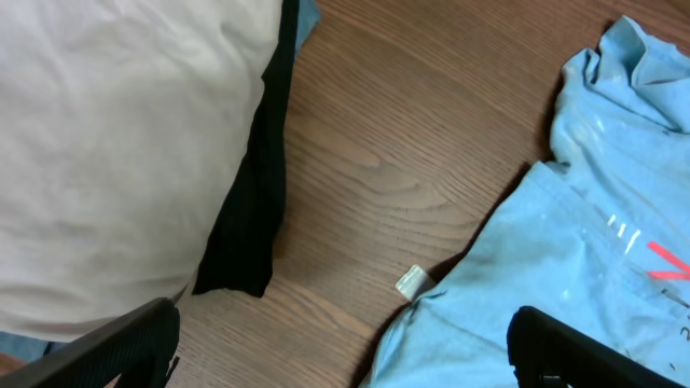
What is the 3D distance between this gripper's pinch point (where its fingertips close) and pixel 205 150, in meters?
0.115

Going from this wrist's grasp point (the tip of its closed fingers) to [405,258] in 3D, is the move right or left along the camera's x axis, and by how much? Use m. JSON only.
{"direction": "right", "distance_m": 0.051}

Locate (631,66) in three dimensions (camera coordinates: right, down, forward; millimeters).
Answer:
(239, -108, 291)

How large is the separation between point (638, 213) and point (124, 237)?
1.294 ft

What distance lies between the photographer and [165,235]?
6.87 inches

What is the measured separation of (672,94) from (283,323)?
37.4cm

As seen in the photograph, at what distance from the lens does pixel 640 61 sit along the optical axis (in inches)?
11.33

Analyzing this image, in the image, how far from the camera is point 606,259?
0.308 meters

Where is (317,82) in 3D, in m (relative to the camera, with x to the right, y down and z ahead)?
(-0.023, -0.091, 0.282)

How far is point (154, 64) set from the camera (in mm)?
156

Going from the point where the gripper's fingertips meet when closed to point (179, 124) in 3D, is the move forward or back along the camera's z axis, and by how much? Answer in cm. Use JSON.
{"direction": "forward", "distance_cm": 6.7}

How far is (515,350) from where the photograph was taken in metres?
0.092

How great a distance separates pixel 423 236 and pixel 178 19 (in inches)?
8.91

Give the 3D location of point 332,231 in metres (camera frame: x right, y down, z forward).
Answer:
(-0.011, 0.030, 0.287)

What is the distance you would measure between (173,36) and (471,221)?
0.250 metres

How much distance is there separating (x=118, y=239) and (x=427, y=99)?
238 mm

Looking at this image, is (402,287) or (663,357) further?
(663,357)

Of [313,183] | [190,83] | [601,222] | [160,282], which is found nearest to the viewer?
[190,83]

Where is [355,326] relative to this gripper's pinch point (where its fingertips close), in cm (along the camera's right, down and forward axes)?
(0.8, 7.5, 19.5)

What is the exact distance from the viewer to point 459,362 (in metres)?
0.297

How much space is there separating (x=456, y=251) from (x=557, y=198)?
101 millimetres

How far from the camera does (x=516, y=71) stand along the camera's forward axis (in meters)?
0.297

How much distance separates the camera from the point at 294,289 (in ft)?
0.935

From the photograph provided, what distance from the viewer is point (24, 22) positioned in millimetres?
152

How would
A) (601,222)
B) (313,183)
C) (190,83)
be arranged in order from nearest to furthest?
(190,83) → (313,183) → (601,222)

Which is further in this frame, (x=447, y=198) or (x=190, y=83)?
(x=447, y=198)
